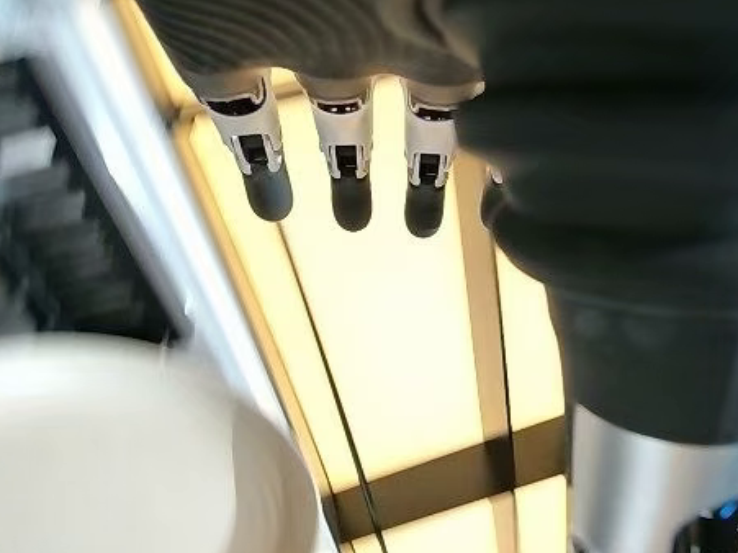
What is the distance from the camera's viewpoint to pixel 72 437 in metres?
0.25

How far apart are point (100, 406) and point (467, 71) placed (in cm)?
25.1

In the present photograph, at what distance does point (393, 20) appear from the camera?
0.07m

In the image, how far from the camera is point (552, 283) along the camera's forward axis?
63 millimetres

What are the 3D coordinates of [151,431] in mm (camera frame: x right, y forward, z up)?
(-111, 262, -80)

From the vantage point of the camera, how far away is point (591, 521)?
2.79 inches

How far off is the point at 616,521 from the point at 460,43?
66mm

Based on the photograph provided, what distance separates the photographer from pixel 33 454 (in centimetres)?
23.9

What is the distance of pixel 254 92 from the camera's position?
0.442 ft

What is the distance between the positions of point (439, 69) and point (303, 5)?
2.5 cm

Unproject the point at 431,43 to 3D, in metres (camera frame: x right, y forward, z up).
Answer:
(0.008, 0.071, 0.030)

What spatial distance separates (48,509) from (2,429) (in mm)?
45

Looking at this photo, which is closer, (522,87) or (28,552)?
(522,87)

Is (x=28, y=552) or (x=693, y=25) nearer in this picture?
(x=693, y=25)

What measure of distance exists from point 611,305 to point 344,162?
0.13m

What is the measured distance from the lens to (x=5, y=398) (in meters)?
0.25

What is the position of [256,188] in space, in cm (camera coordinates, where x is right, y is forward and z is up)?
(-3.8, 17.7, 2.9)

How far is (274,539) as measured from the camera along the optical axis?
0.23m

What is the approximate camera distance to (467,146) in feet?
0.22

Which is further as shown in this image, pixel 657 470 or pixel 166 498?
pixel 166 498
